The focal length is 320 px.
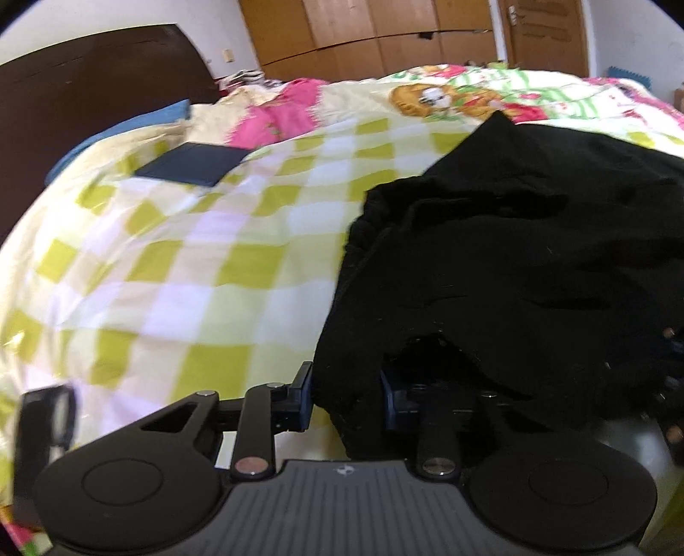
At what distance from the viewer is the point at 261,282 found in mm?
250

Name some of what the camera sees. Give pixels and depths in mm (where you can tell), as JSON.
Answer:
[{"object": "black pants", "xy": [513, 239], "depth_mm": 185}, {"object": "blue pillow", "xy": [128, 128]}, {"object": "headboard", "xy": [86, 99]}]

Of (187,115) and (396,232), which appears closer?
(396,232)

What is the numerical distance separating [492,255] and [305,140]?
0.450m

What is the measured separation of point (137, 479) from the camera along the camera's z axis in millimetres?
47

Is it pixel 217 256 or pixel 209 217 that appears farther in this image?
pixel 209 217

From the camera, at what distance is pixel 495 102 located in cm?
52.7

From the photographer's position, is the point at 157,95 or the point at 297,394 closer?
the point at 297,394

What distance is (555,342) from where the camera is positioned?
0.440 ft

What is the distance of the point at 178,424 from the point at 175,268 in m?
0.236

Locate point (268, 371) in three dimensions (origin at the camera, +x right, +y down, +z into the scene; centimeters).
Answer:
(-4.8, 4.6, 19.4)

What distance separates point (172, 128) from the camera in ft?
1.744

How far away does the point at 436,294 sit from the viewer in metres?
0.163

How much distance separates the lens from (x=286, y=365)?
195 mm

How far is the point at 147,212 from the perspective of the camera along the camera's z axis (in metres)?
0.382

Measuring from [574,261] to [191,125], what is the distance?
2.620ft

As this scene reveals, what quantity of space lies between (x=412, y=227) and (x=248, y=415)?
159 millimetres

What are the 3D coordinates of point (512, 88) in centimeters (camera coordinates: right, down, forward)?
(49.7, -61.7, 69.1)
